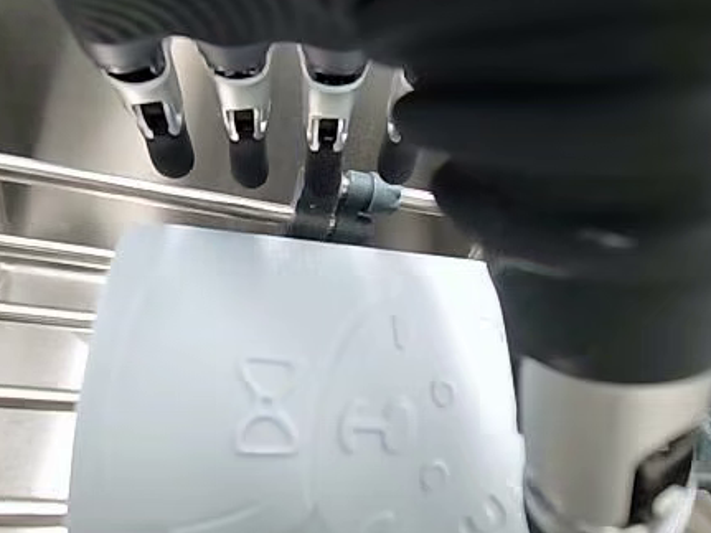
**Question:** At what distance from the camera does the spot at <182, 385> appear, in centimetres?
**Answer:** It's 8.4 cm away.

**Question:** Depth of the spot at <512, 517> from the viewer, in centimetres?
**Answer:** 9.1 cm or so.

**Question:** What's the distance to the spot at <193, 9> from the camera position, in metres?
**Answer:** Roughly 0.074 m.

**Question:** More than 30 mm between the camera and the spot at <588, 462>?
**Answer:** yep

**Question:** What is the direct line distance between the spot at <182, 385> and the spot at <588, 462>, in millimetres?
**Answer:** Somewhere around 61 mm.

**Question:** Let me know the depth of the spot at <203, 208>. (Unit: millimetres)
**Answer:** Maybe 171 mm.

